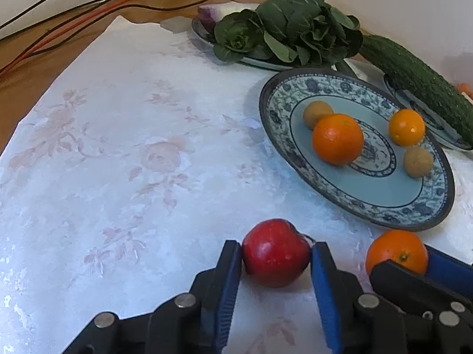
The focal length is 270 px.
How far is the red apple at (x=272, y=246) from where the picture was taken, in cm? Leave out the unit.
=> 10.9
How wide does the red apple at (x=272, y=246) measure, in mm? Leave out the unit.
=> 29
